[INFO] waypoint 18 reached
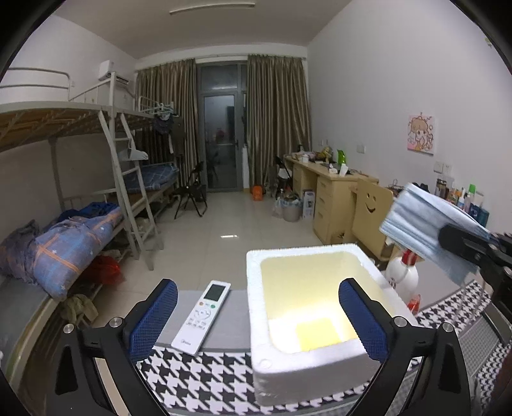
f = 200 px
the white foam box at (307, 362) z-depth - 0.13 meters.
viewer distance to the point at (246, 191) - 3.86 meters.
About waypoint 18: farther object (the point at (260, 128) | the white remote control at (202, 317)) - The point at (260, 128).
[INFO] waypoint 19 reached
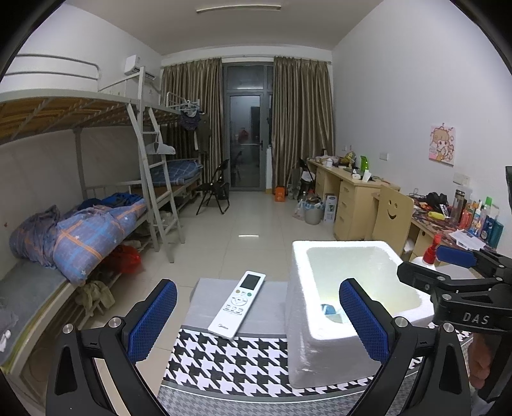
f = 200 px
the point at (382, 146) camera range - 1.86 meters.
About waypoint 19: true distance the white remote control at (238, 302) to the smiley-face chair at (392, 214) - 1.14 meters.
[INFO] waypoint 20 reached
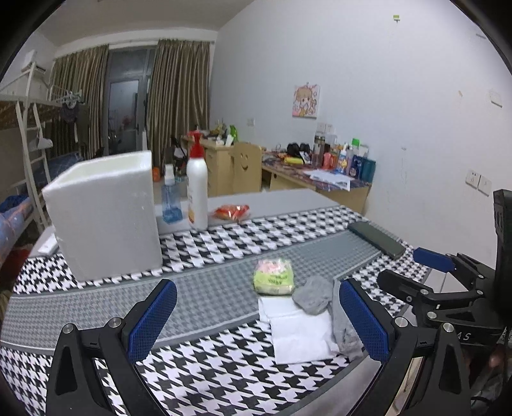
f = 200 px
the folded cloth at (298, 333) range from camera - 0.20 meters.
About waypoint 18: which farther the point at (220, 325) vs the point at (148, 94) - The point at (148, 94).
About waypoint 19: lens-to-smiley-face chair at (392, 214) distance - 1.04 meters.
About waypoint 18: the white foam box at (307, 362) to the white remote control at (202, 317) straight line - 0.26 meters.
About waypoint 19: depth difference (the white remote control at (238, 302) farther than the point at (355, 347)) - 0.21 meters.
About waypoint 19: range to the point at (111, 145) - 2.02 meters.
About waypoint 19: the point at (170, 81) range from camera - 2.88 meters.
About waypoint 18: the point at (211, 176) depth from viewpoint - 3.79 meters.
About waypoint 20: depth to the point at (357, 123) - 1.10 meters.
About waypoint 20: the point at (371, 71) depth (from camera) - 0.86 meters.
